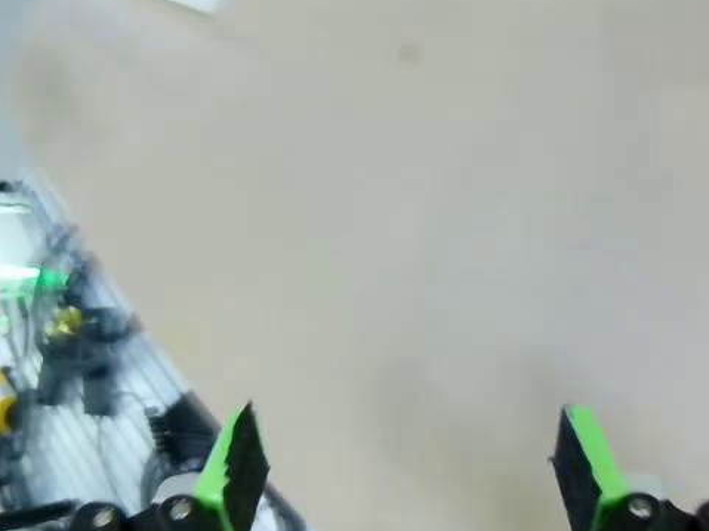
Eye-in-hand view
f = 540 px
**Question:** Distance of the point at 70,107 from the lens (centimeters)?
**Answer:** 59.2 centimeters

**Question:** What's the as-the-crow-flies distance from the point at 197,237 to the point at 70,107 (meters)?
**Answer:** 0.291 meters

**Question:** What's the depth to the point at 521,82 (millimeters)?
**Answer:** 410 millimeters

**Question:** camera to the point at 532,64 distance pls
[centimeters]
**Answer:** 40.9 centimeters

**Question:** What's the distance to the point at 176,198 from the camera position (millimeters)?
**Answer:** 506 millimeters

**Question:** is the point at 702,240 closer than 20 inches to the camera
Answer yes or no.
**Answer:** yes

